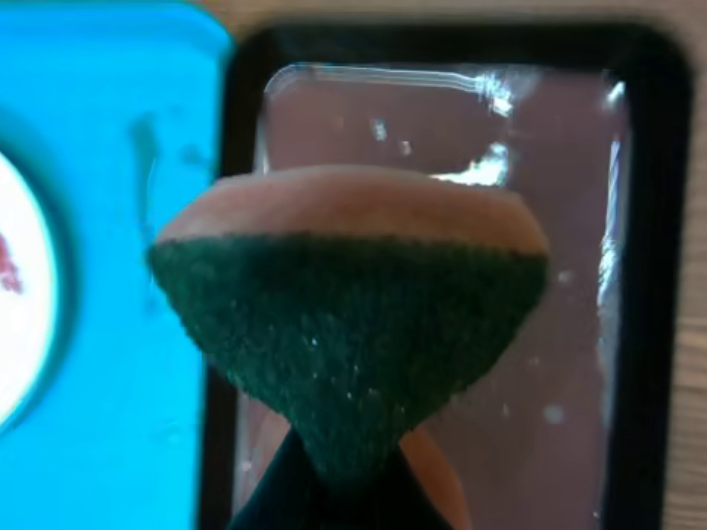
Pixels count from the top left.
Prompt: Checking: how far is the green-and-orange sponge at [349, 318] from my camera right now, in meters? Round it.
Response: The camera sees the green-and-orange sponge at [349, 318] at a depth of 0.06m.

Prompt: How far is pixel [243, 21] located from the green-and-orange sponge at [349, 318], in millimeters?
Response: In the real scene, pixel [243, 21] and the green-and-orange sponge at [349, 318] are separated by 227mm, point to point.

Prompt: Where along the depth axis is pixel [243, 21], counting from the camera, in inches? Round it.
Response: The camera is separated from pixel [243, 21] by 9in.

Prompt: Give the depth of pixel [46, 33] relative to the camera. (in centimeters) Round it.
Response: In this image, the depth of pixel [46, 33] is roughly 25cm.

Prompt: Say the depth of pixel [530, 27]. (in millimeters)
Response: Measured from the camera, pixel [530, 27] is 194mm away.

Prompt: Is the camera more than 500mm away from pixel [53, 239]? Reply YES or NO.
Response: NO.

